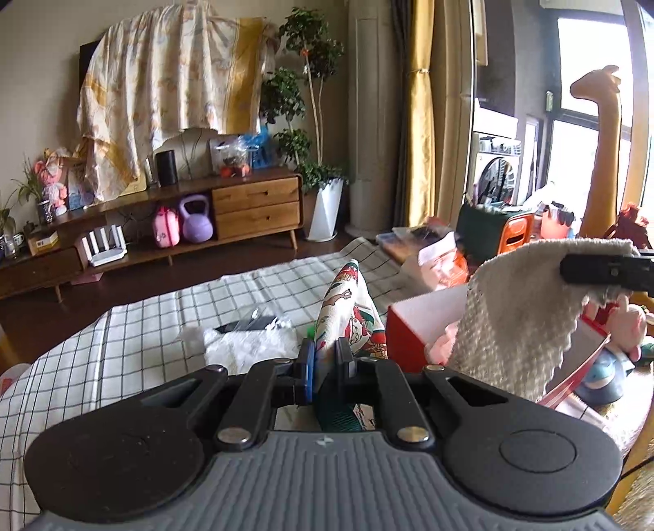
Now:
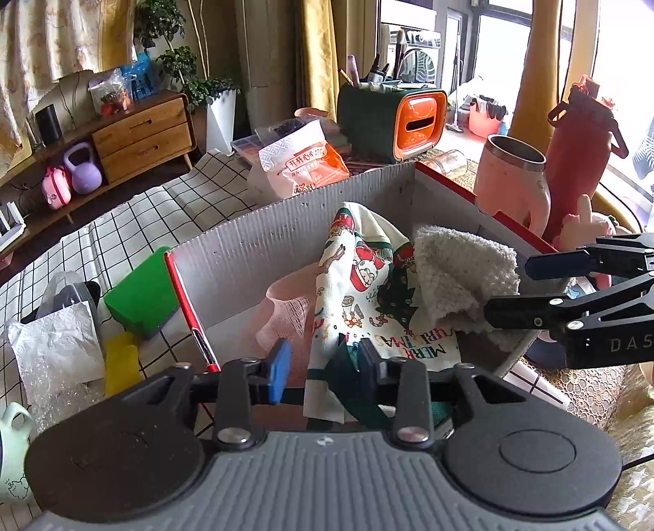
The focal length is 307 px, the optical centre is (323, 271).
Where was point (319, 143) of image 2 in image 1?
[453, 249]
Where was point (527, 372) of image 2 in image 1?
[580, 404]
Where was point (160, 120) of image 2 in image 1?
[276, 193]
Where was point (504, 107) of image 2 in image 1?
[572, 213]
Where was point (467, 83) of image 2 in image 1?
[541, 189]
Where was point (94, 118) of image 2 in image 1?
[210, 174]
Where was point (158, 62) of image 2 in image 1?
[276, 139]
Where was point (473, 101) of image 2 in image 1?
[546, 208]
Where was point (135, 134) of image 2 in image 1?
[252, 201]
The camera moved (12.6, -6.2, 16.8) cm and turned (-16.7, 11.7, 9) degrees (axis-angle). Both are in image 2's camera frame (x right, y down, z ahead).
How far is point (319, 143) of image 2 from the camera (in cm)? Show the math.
Same point in image 1: (453, 249)
Lens distortion: too large to triangulate
Depth by eye ≈ 41.7 cm
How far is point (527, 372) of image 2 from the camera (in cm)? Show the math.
Same point in image 1: (580, 404)
Lens distortion: too large to triangulate
Depth by eye ≈ 24.2 cm
